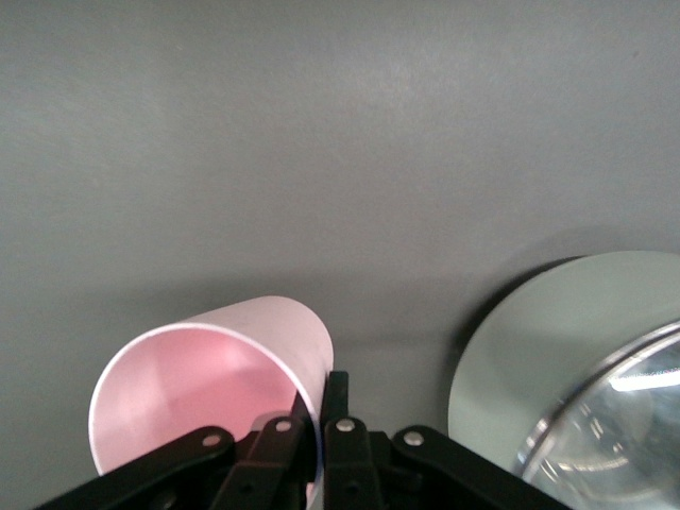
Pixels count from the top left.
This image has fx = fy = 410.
Any idea how far the surface at <524, 465> is from the surface at <648, 50>? Round it. Don't use digits. Answer: eleven inches
Any idea how far the surface at <533, 50> is from the surface at <393, 50>? Round it. Don't use digits. Answer: four inches
Any idea how far the surface at <427, 107> is from the surface at <26, 184>? Round it. Don't use digits. Answer: twelve inches
How far does the camera sit from the surface at <648, 50>? Round it. Don't use digits. Answer: eleven inches
Please report the distance between the lens and the surface at <26, 184>. Round it. Don't use digits. Answer: twelve inches
What's the depth to the surface at <318, 88>? Round it. Don't use digits. Answer: twelve inches
How far is the surface at <393, 50> from where the picture was taken? Round it. Don't use digits. Answer: eleven inches
what depth is the surface at <533, 50> at
Round it. Don't use digits. Answer: eleven inches
